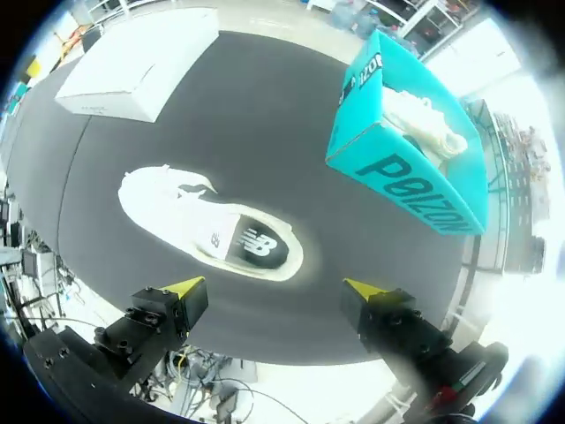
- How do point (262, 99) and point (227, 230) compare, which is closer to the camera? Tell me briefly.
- Point (227, 230), it seems.
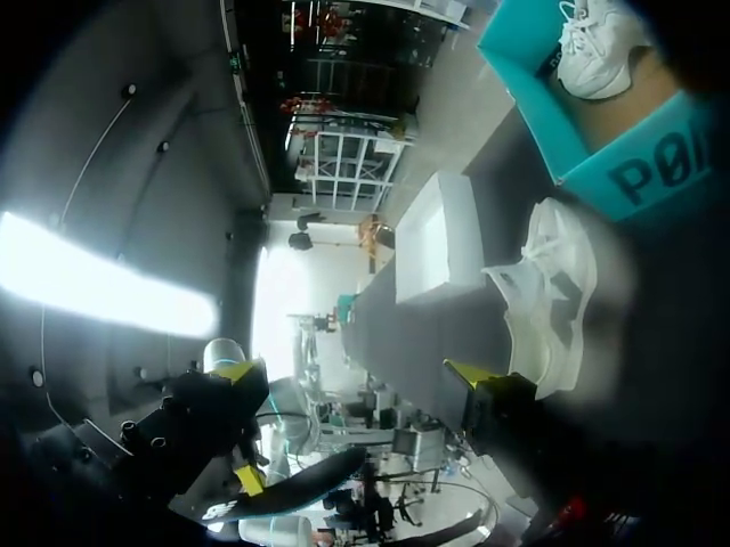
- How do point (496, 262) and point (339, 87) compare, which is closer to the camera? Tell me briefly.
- Point (496, 262), it seems.
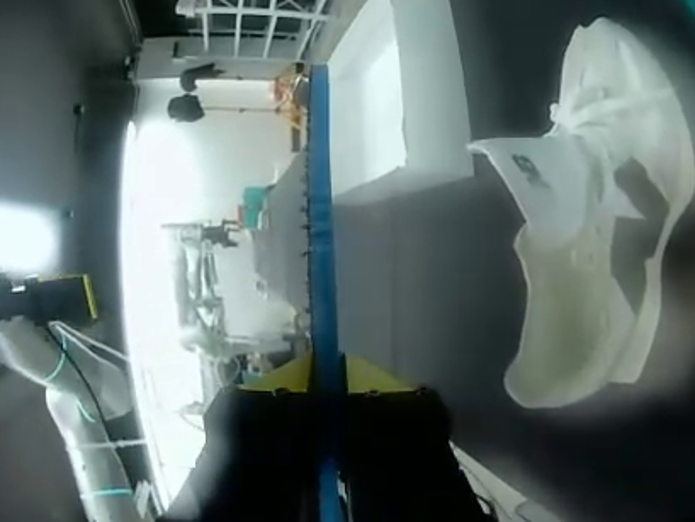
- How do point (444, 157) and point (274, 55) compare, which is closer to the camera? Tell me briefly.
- Point (444, 157), it seems.
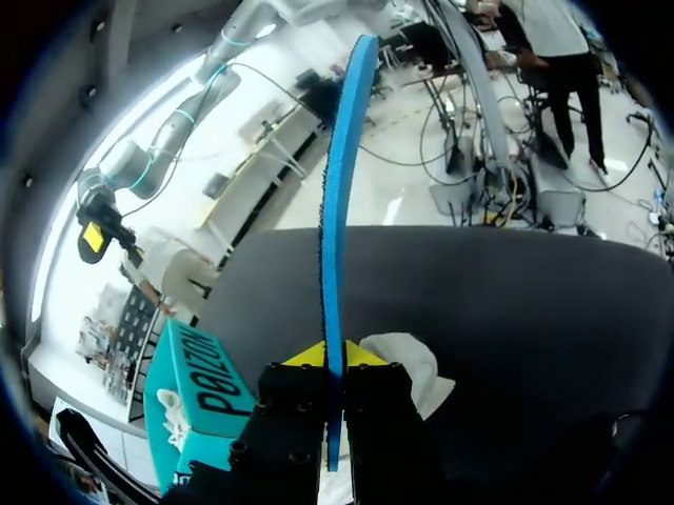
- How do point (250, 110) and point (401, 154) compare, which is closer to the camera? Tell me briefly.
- Point (401, 154), it seems.
